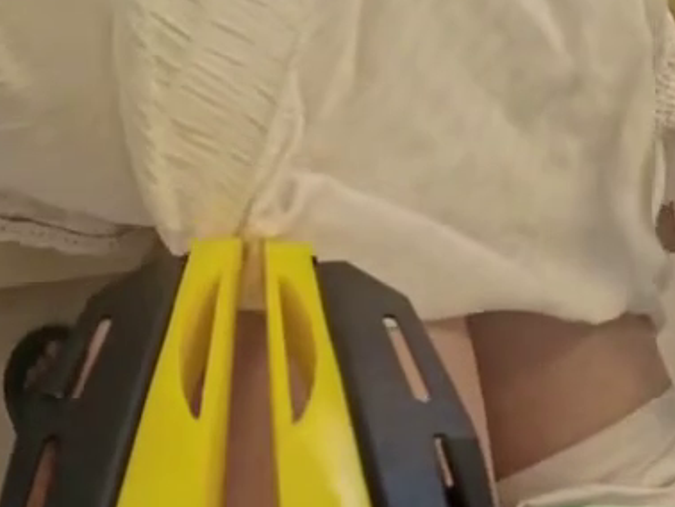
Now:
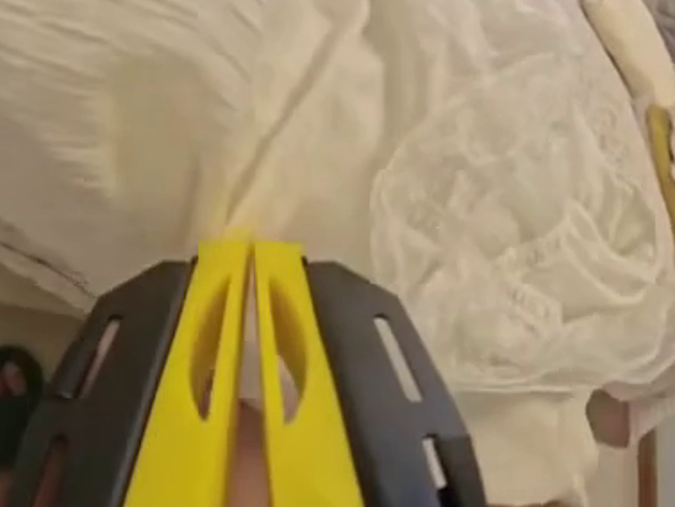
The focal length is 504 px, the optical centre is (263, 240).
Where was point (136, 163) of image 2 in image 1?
[32, 36]
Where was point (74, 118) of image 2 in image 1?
out of view
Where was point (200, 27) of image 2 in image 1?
out of view
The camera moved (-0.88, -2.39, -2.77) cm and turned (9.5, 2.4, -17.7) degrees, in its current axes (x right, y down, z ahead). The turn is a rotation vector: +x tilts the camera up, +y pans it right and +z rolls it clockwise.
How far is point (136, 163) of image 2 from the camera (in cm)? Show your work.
Same point in image 1: (32, 36)
Lens distortion: too large to triangulate
Estimated depth ≈ 14.2 cm
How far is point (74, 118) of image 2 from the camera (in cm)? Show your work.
Same point in image 1: out of view, so can't triangulate
Estimated depth ≈ 13.1 cm
